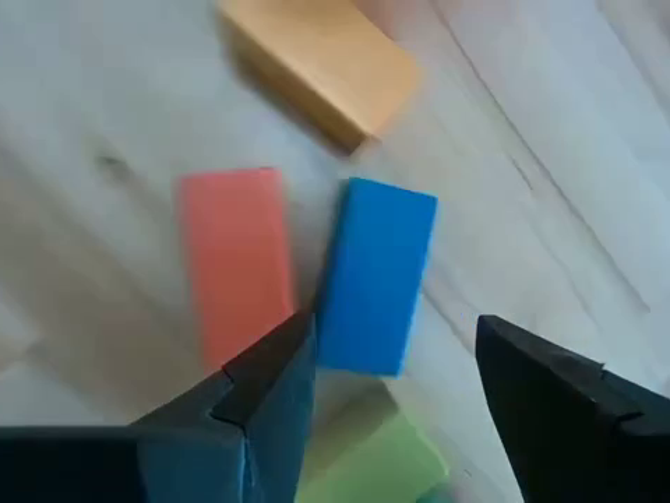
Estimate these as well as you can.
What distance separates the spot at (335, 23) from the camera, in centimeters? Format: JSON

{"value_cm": 14.4}

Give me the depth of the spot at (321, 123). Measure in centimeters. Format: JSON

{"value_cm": 17.0}

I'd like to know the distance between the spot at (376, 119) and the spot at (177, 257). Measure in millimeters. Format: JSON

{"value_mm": 87}

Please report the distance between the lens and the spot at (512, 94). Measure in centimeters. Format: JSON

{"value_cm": 18.2}

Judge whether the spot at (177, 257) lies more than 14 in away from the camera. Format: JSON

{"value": false}

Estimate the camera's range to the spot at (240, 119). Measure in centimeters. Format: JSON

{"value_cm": 17.0}

